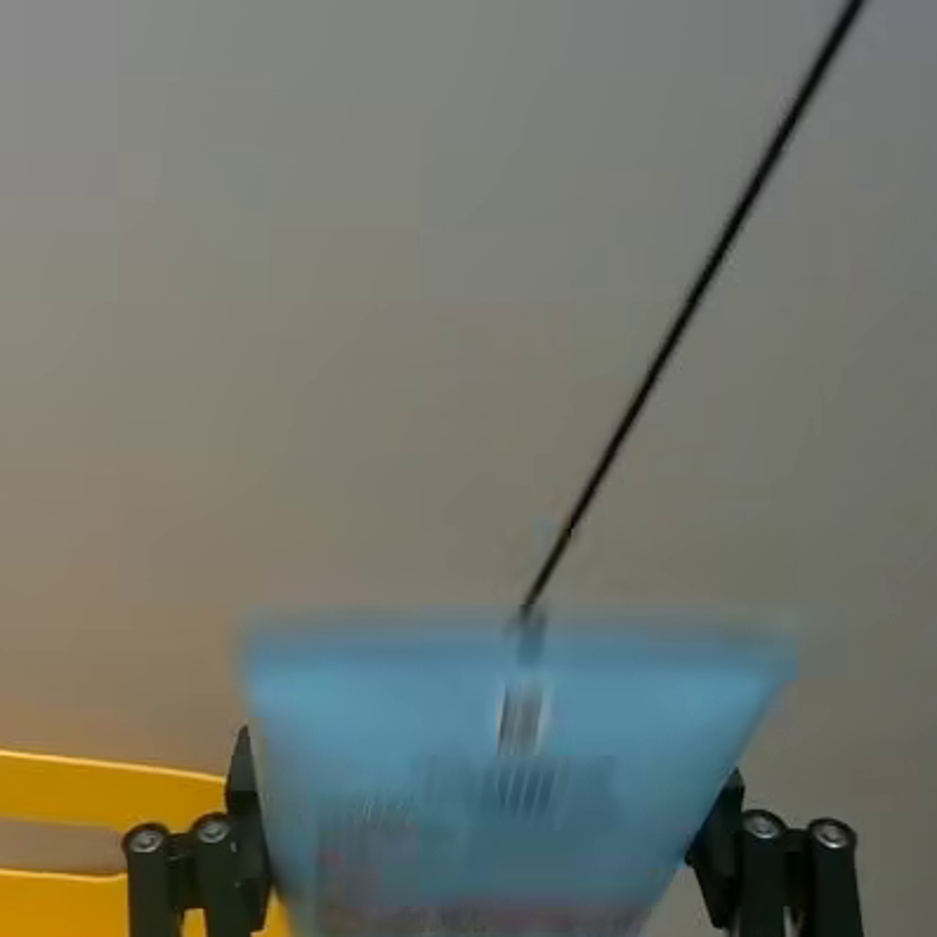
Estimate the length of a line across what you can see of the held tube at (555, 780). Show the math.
True span ≈ 7.0 cm
Opposite edges: (261, 794), (730, 772)
Span in pixels = √((730 − 261)² + (794 − 772)²) = 470 px
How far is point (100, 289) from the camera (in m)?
0.222
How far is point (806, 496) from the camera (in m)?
0.269
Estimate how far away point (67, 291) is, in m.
0.222
